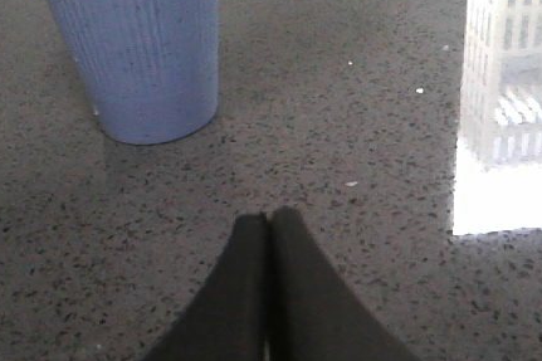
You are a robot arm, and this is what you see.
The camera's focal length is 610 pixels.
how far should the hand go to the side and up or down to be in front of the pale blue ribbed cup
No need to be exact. 55 millimeters to the left, then 20 millimeters up
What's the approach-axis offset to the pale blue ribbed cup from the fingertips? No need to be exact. approx. 131 millimeters
